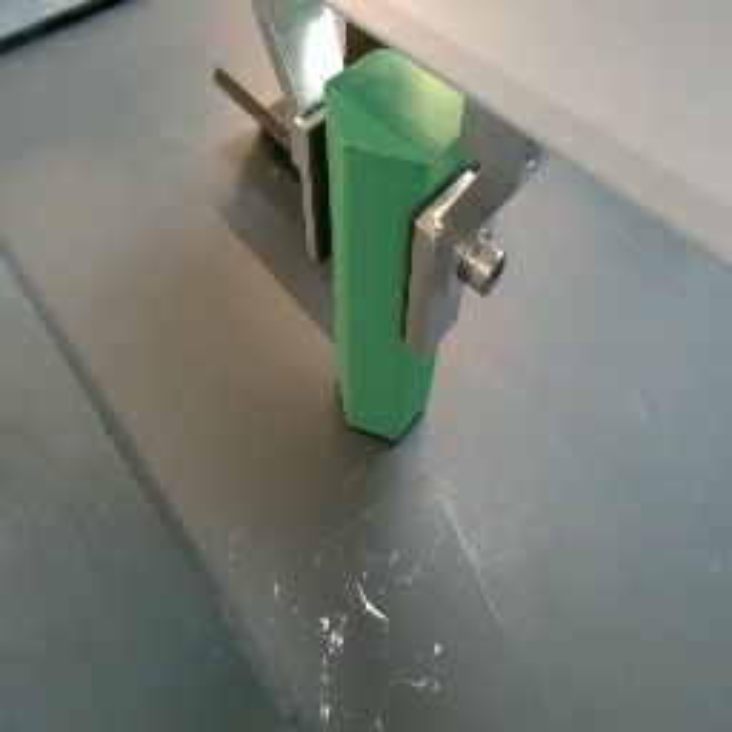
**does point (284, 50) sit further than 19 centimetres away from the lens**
No.

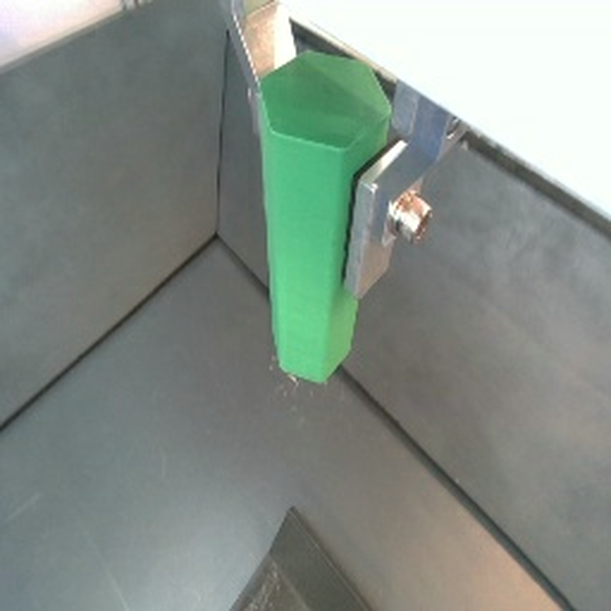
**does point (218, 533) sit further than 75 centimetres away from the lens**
No.

